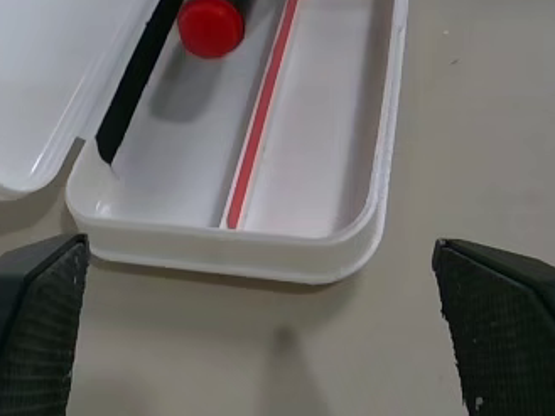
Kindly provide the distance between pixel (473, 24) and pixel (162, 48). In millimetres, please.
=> My estimate is 107 millimetres.
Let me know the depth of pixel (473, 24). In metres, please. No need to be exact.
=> It's 0.24 metres away.
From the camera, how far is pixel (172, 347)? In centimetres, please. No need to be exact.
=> Looks like 17 centimetres.
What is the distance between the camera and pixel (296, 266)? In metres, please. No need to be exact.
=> I'd estimate 0.17 metres.
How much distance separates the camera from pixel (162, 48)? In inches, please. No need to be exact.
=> 9 inches, roughly.
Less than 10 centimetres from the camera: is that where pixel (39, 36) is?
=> No.
